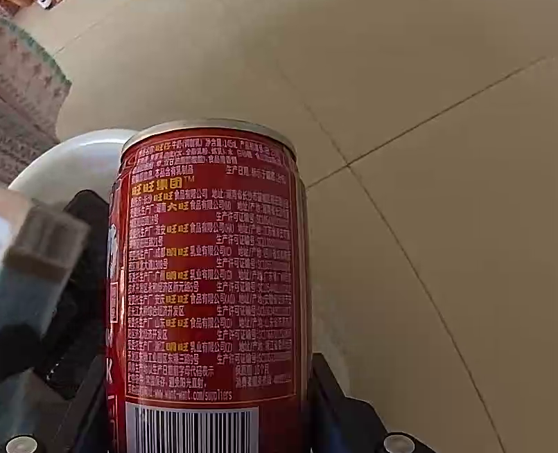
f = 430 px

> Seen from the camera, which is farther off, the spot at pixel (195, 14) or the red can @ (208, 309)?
The spot at pixel (195, 14)
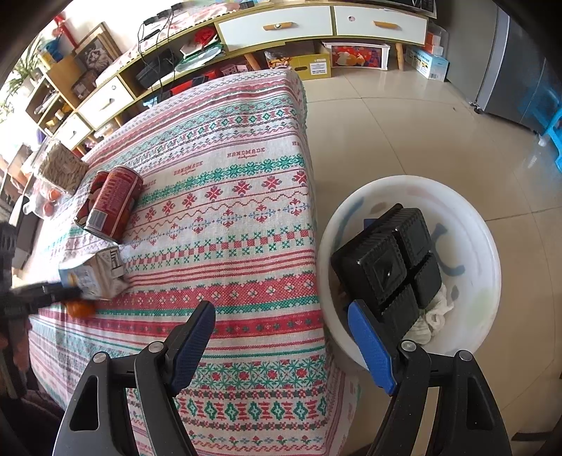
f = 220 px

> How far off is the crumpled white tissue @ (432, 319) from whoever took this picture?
19.1 centimetres
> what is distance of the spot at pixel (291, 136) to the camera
21.2 centimetres
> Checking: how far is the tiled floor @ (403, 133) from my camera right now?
56.7 centimetres
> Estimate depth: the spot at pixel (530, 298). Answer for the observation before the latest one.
41.1 centimetres
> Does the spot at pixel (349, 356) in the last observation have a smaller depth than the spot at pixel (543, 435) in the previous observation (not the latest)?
Yes
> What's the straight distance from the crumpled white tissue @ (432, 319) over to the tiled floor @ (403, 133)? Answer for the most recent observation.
64.0 centimetres
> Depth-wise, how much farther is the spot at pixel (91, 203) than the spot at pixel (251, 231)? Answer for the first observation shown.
13.7 centimetres
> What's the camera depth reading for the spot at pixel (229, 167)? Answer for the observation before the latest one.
9.1 centimetres
